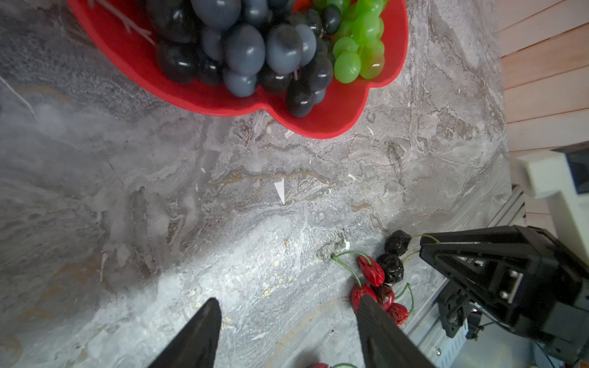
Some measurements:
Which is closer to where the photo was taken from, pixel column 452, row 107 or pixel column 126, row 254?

Pixel column 126, row 254 is in front.

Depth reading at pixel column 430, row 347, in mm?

298 millimetres or so.

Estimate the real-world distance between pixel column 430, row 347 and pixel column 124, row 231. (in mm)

I get 399 millimetres.

